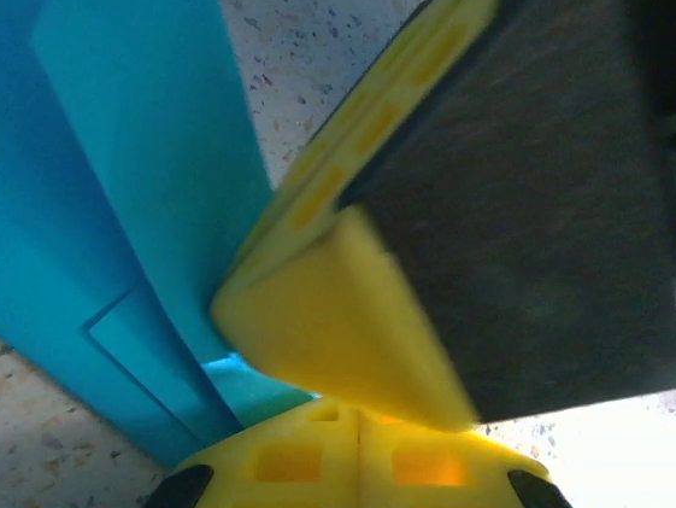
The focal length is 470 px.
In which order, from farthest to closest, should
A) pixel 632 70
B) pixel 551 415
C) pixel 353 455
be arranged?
pixel 551 415 → pixel 353 455 → pixel 632 70

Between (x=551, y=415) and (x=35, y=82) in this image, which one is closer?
(x=35, y=82)

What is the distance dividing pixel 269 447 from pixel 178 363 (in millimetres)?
21

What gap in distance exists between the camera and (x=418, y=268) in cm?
5.0

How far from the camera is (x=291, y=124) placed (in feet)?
0.359

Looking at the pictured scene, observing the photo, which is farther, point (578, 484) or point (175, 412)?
point (578, 484)

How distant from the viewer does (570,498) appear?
0.129 m

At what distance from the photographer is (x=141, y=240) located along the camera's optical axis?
0.073m

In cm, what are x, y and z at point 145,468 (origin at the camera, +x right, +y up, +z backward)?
(-3.2, -3.6, -7.9)

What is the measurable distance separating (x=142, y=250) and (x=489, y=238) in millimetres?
53

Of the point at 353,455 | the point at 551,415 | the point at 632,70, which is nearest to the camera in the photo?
the point at 632,70

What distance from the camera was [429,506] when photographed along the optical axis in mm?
59

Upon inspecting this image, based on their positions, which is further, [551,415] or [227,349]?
[551,415]

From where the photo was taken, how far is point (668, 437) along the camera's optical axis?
0.163 meters

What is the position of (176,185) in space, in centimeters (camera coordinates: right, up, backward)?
(-2.6, 1.1, -7.5)

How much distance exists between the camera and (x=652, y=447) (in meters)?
0.156

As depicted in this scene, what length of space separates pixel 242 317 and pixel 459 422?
0.109 ft

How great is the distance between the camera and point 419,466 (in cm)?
7.3

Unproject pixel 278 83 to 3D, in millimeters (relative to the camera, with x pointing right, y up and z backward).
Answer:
(-14, 40, -110)

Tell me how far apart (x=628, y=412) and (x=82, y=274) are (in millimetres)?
165

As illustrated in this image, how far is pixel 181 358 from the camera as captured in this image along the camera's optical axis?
80mm

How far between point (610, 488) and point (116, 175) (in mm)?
158

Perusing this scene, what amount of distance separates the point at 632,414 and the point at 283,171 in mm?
141
